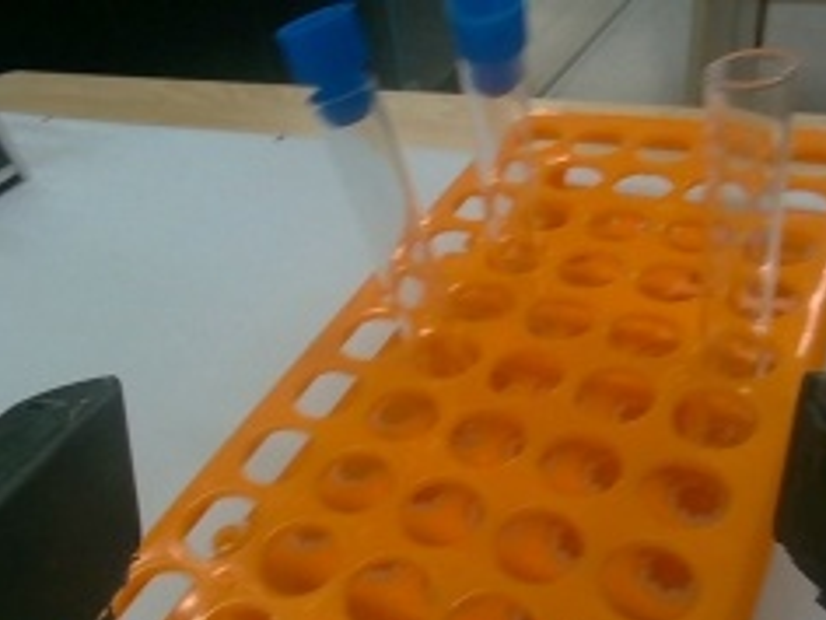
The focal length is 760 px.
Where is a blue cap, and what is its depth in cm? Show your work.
Location: (323, 40)
Opposite edges: (295, 80), (364, 56)
Apparent span = sqrt((364 - 295)^2 + (80 - 56)^2) = 73 px
Actual span ≈ 1.5 cm
Distance from the camera = focal length * actual span / apparent span = 760 * 1.5 / 73 = 15.6 cm
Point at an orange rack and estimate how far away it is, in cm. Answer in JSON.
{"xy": [446, 569], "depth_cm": 15.4}
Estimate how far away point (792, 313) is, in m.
0.19
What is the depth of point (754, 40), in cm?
131.8
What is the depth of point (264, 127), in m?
0.48
